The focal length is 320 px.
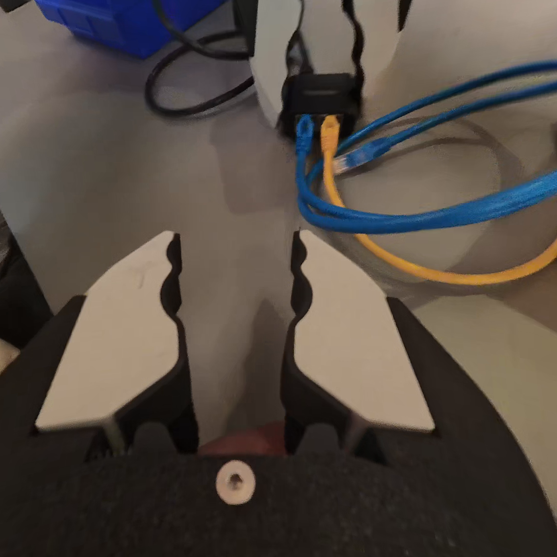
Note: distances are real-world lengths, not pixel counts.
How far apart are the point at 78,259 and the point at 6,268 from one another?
0.185 metres

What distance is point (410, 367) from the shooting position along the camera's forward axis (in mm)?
78

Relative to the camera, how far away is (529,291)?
18.0cm

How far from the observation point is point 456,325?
0.176 metres

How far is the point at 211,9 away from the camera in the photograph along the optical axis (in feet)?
1.237

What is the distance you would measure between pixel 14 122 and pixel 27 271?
0.581ft

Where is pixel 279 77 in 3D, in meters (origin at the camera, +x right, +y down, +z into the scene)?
(-0.001, -0.136, 0.209)

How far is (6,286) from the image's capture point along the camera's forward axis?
0.982 ft

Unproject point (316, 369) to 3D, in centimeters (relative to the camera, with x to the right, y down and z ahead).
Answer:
(0.7, 1.9, 7.4)

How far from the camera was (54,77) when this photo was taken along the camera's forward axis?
0.359m

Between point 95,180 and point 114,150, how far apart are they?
0.037 meters

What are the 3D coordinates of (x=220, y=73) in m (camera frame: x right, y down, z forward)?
(-0.062, -0.211, 0.312)

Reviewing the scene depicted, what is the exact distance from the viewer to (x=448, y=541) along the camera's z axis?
0.049 m

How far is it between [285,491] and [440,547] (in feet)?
0.069

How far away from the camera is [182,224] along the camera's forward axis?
8.87 inches

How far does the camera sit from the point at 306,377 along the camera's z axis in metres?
0.072

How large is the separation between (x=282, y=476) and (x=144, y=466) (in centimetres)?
2.2
